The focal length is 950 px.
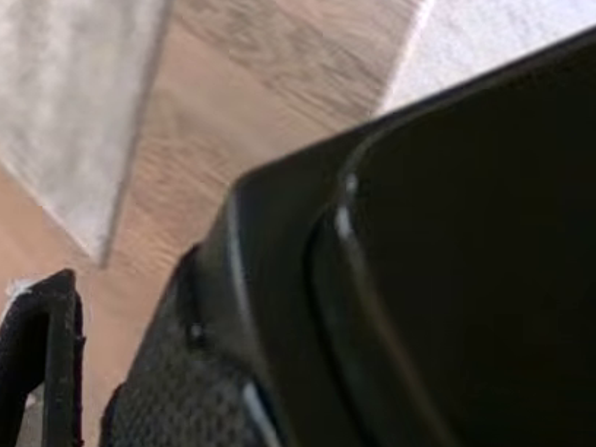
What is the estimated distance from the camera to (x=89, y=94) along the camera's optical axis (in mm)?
2046

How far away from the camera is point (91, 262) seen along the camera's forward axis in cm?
211.3

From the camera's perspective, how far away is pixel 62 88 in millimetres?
2119

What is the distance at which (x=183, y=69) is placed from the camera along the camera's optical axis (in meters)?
1.809

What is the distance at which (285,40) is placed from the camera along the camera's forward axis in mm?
1622

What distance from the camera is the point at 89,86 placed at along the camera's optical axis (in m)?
2.043

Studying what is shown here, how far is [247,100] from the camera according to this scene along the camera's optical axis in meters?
1.700

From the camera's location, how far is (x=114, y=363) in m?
1.996

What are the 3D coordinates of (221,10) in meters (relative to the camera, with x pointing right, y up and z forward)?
(-0.142, 0.369, 1.718)

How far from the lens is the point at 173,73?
1833mm
